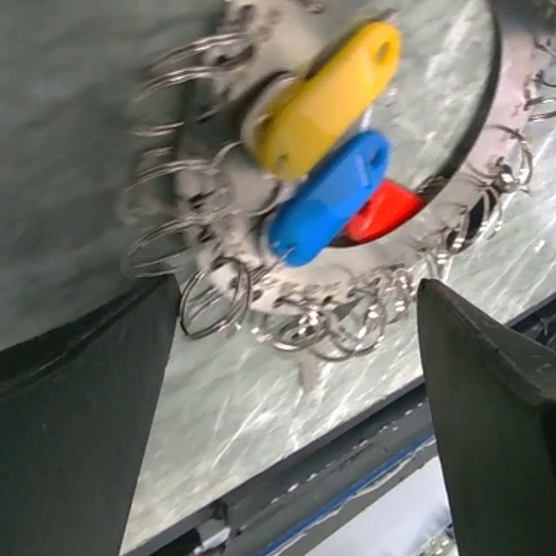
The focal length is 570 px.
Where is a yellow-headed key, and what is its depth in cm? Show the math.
Pixel: (311, 114)
Edge pixels: (261, 166), (396, 31)
Size in the image = sqrt((396 - 261)**2 + (166 - 31)**2) = 191 px
Actual size ~ 4.8 cm
Distance = focal length * actual size / size in the image = 570 * 4.8 / 191 = 14.3 cm
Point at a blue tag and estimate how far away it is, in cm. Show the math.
Pixel: (347, 178)
Edge pixels: (277, 256), (383, 137)
Size in the image = sqrt((383 - 277)**2 + (256 - 137)**2) = 159 px
Actual size ~ 4.7 cm
Distance = focal length * actual size / size in the image = 570 * 4.7 / 159 = 16.8 cm
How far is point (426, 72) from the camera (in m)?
0.17
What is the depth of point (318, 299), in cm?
20.2
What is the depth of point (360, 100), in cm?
14.4
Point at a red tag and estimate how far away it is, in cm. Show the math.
Pixel: (394, 204)
Edge pixels: (362, 242), (406, 190)
Size in the image = sqrt((406 - 362)**2 + (242 - 190)**2) = 68 px
Actual size ~ 2.3 cm
Distance = focal length * actual size / size in the image = 570 * 2.3 / 68 = 19.3 cm
